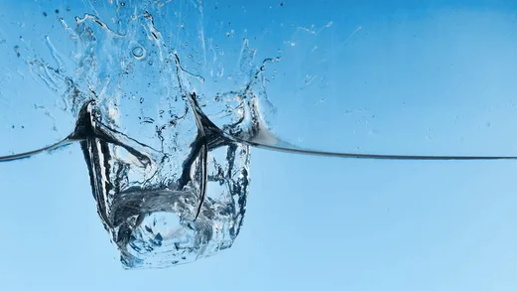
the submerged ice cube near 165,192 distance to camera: 8.7 in.
